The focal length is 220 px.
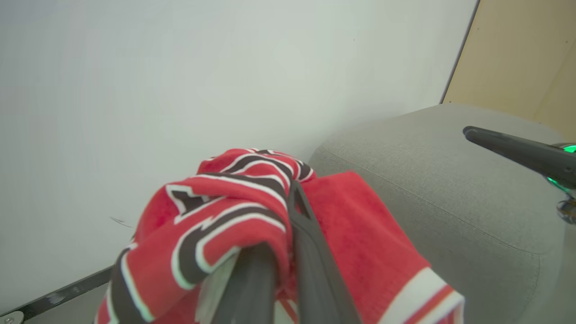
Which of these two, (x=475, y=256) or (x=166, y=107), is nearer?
(x=475, y=256)

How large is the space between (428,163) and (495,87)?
1.324 meters

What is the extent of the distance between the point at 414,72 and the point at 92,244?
60.11 inches

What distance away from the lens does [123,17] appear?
0.403 metres

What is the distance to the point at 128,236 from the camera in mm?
582

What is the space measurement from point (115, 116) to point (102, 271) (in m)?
0.433

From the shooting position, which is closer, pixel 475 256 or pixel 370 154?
pixel 475 256

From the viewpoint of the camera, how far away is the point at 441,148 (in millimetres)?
552

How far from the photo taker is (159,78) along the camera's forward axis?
1.587ft

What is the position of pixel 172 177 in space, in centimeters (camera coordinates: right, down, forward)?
(-30.9, 5.5, 59.6)

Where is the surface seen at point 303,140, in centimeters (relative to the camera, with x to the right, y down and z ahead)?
(6.3, -6.5, 86.8)

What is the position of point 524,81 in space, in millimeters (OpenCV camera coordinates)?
(1348, -429, 1173)

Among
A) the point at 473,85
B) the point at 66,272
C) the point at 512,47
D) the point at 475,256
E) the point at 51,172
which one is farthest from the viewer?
the point at 473,85

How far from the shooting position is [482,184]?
1.396 ft

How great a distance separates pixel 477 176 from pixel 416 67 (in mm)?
976

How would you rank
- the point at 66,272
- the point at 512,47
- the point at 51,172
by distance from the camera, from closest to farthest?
the point at 51,172 < the point at 66,272 < the point at 512,47

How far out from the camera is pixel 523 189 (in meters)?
0.416

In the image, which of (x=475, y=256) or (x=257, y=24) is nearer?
(x=475, y=256)

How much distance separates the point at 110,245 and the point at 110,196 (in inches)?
5.91

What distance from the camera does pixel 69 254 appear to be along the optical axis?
0.504 metres

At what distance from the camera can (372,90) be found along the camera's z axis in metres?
1.018

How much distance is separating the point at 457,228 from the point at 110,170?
2.378 ft

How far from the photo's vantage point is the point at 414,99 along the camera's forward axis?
1.342 metres
